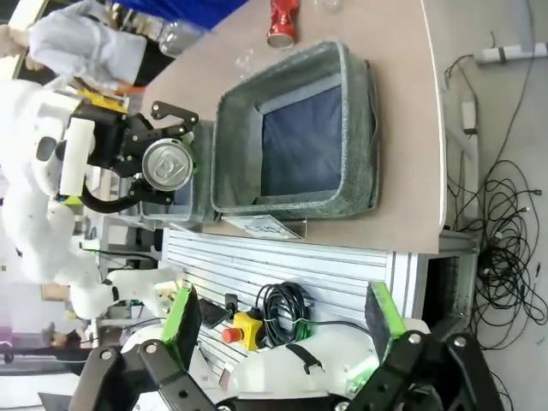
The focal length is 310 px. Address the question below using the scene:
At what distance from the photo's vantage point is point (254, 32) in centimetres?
64.3

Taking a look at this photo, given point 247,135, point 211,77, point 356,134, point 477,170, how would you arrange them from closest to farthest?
1. point 356,134
2. point 247,135
3. point 211,77
4. point 477,170

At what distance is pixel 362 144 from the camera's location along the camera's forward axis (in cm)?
35.8

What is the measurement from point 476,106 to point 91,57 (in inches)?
67.46

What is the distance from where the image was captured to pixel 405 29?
0.368 metres

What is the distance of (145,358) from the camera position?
90 mm

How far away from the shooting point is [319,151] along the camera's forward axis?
46.7cm

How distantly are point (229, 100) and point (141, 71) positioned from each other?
1.075 metres

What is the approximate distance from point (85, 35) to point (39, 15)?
376.6 centimetres

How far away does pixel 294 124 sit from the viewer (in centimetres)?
51.4

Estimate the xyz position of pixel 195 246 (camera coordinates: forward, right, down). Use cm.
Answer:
(103.3, -26.7, 11.6)

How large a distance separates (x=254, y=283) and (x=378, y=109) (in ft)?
1.787

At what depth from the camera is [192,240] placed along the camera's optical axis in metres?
1.055

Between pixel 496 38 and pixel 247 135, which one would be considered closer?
pixel 247 135

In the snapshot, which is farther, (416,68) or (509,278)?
(509,278)

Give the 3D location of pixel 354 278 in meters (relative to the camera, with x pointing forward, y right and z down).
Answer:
(0.570, 0.153, 0.127)

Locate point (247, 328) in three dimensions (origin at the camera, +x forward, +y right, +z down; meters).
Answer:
(0.708, -0.065, 0.278)

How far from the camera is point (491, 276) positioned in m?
0.932

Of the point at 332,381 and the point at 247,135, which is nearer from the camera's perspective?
the point at 332,381

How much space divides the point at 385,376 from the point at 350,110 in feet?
1.030

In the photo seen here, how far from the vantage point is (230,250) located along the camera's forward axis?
88.2 centimetres

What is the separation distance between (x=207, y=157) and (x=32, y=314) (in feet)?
14.056

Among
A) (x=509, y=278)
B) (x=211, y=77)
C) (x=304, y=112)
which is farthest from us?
(x=509, y=278)
